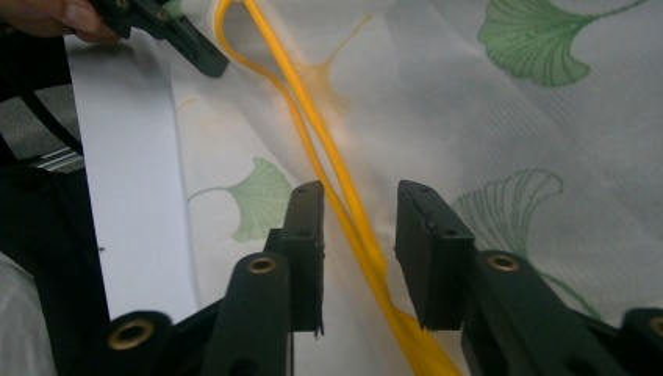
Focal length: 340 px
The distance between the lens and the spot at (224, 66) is 25.2 centimeters.
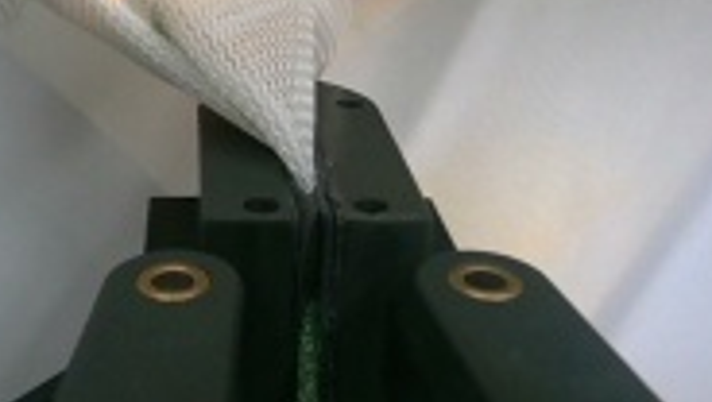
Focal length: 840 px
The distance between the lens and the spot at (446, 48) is 18.2 centimeters.
